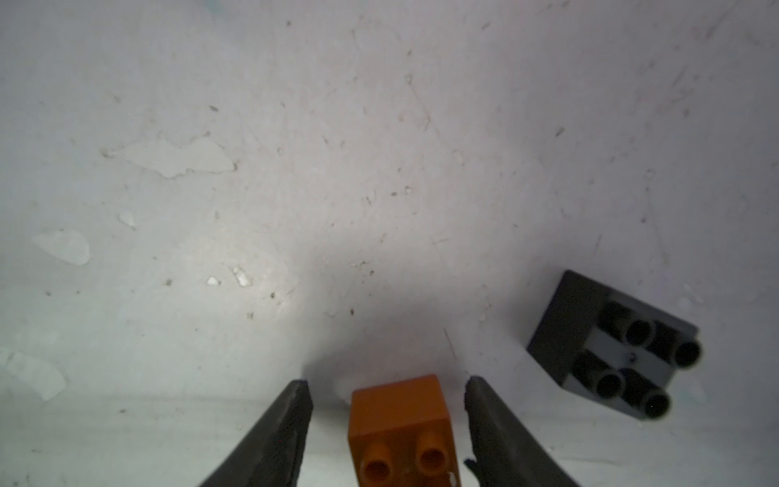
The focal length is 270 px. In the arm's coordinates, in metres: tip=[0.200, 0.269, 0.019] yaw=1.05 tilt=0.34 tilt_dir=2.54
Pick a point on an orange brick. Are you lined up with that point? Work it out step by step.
Orange brick: at (400, 421)
Spot straight below the gripper: (386, 394)
Gap right in the image ≈ 0.005 m
Gap up in the image ≈ -0.001 m
Image right, in the arm's axes = (cos(yaw), sin(yaw)) = (cos(1.05), sin(1.05)) = (0.498, 0.867)
Image up, in the arm's axes = (-sin(yaw), cos(yaw)) = (-0.867, 0.498)
Move = gap right × image right + gap up × image up = 0.005 × (0.498, 0.867) + (-0.001) × (-0.867, 0.498) = (0.003, 0.004) m
Goal = tip + move = (0.200, 0.269) + (0.003, 0.004) = (0.203, 0.273) m
Length of the move = √(0.003² + 0.004²) = 0.005 m
Lined up (within 0.02 m)? 0.005 < 0.02, so yes
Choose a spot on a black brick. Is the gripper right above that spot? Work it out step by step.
Black brick: at (607, 345)
Spot straight below the gripper: (386, 394)
Gap right in the image ≈ 0.064 m
Gap up in the image ≈ 0.024 m
Image right, in the arm's axes = (cos(yaw), sin(yaw)) = (cos(1.05), sin(1.05)) = (0.498, 0.867)
Image up, in the arm's axes = (-sin(yaw), cos(yaw)) = (-0.867, 0.498)
Move = gap right × image right + gap up × image up = 0.064 × (0.498, 0.867) + 0.024 × (-0.867, 0.498) = (0.011, 0.067) m
Goal = tip + move = (0.200, 0.269) + (0.011, 0.067) = (0.211, 0.336) m
Length of the move = √(0.011² + 0.067²) = 0.068 m
Lined up (within 0.02 m)? 0.068 ≥ 0.02, so no
